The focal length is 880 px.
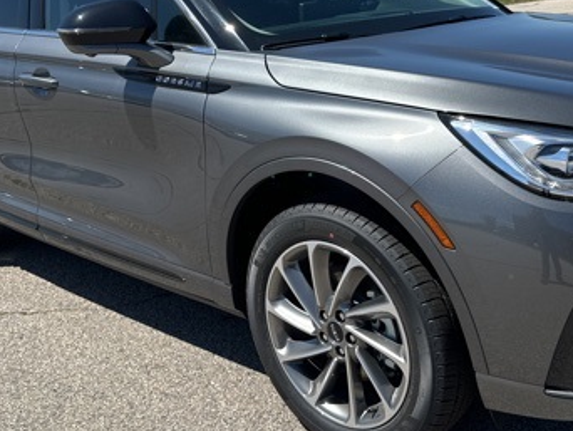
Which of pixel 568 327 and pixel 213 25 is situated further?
pixel 213 25

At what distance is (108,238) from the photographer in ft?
12.1

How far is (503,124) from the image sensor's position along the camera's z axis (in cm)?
235

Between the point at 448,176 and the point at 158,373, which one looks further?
the point at 158,373

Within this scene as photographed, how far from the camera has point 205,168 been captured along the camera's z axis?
122 inches

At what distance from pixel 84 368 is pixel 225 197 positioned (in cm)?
115

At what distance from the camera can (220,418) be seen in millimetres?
3246

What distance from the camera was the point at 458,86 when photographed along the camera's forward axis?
8.08 ft

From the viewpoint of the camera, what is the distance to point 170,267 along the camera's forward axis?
11.2 ft

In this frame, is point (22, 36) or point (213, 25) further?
point (22, 36)

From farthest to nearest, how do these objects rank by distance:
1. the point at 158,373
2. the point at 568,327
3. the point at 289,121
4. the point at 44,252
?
the point at 44,252, the point at 158,373, the point at 289,121, the point at 568,327

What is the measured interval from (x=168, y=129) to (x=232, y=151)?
36 centimetres

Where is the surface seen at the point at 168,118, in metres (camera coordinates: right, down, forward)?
(-0.42, -0.35, 3.21)

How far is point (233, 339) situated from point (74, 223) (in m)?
0.84

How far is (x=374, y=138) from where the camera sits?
2.55 meters

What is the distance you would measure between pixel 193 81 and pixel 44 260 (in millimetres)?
2333

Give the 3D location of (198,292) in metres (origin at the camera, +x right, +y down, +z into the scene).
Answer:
(-0.32, 0.28, 3.34)

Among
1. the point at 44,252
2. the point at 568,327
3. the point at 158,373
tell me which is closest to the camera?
the point at 568,327

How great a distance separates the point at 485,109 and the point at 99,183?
1800mm

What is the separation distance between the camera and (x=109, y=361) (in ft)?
12.4

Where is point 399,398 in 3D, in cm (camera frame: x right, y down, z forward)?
(35, 55, 271)

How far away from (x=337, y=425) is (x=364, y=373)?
0.22m

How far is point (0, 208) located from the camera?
4390 mm
